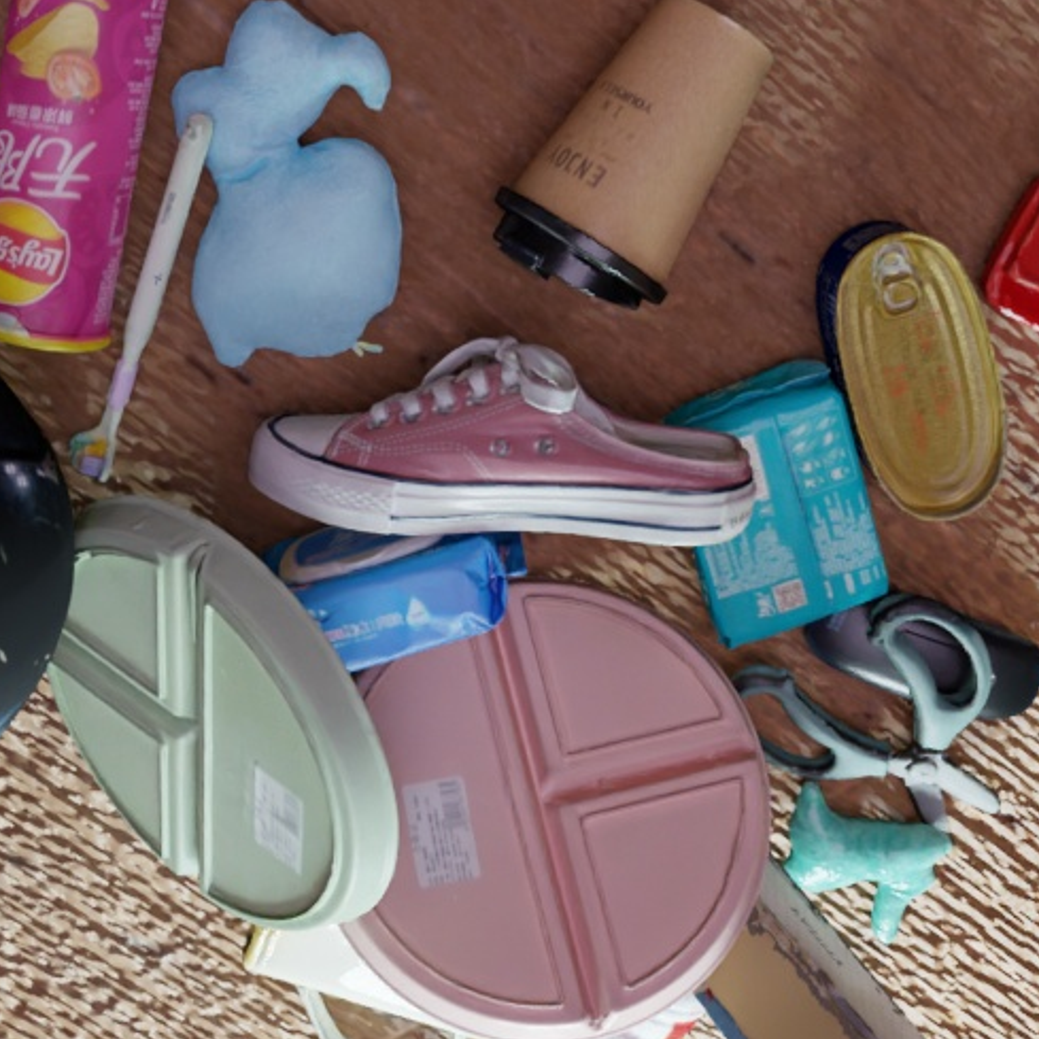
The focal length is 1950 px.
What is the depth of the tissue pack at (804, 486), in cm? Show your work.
Edge pixels: (742, 380), (808, 624)
Actual size across the view ≈ 12.6 cm
Size in pixels = √((808 − 742)² + (624 − 380)²) = 253 px
Distance = focal length × actual size / size in pixels = 1950 × 12.6 / 253 = 97.1 cm
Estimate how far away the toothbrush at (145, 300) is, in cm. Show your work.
Edge pixels: (196, 112), (84, 477)
Actual size across the view ≈ 17.9 cm
Size in pixels = √((196 − 84)² + (477 − 112)²) = 382 px
Distance = focal length × actual size / size in pixels = 1950 × 17.9 / 382 = 91.4 cm
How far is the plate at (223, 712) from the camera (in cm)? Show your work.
Edge pixels: (88, 506), (352, 918)
Actual size across the view ≈ 22.7 cm
Size in pixels = √((352 − 88)² + (918 − 506)²) = 489 px
Distance = focal length × actual size / size in pixels = 1950 × 22.7 / 489 = 90.5 cm
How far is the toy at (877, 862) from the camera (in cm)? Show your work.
Edge pixels: (793, 807), (933, 882)
Actual size across the view ≈ 8.5 cm
Size in pixels = √((933 − 793)² + (882 − 807)²) = 159 px
Distance = focal length × actual size / size in pixels = 1950 × 8.5 / 159 = 104.2 cm
